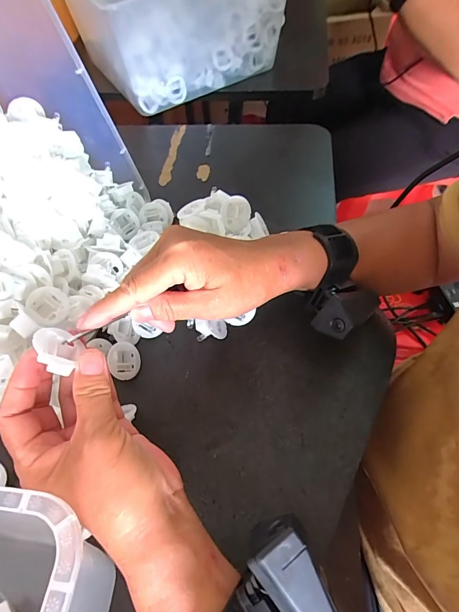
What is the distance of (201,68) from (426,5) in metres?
0.451

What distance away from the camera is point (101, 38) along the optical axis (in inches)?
27.18

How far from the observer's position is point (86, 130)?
0.372 m

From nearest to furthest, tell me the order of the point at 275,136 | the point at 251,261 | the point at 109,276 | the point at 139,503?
1. the point at 139,503
2. the point at 251,261
3. the point at 109,276
4. the point at 275,136

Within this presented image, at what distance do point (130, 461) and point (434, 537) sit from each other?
22.1cm

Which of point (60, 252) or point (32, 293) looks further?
point (60, 252)

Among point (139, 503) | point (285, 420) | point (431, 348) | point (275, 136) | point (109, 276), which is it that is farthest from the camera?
point (275, 136)

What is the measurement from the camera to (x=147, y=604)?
15.9 centimetres

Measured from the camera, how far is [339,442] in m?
0.270

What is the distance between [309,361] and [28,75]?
36.7cm

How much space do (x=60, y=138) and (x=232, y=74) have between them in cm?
37.2

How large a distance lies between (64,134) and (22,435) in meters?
0.295

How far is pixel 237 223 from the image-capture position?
0.377 m

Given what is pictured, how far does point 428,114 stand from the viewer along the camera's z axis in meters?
0.810

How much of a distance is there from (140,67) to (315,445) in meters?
0.581

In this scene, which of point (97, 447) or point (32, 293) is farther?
point (32, 293)

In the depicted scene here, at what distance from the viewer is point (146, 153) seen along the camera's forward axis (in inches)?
20.69

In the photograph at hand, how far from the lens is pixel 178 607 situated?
158 mm

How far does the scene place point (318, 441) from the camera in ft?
0.889

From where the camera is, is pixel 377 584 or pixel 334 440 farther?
pixel 377 584

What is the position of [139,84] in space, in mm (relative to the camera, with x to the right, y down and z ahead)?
(-138, -328, 553)

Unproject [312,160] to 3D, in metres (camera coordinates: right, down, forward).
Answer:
(0.112, -0.197, 0.510)

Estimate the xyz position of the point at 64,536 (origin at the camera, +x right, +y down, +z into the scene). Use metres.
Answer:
(-0.064, 0.090, 0.127)
